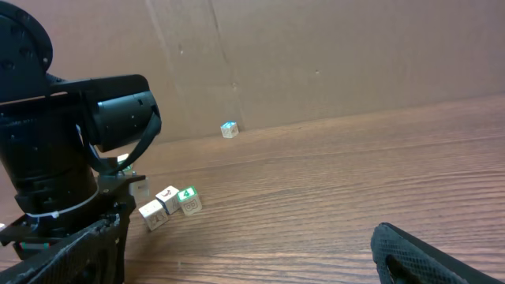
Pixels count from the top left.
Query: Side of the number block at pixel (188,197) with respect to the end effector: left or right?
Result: left
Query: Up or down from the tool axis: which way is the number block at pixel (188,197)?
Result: down
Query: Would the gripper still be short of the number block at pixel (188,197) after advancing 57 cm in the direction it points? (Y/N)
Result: N
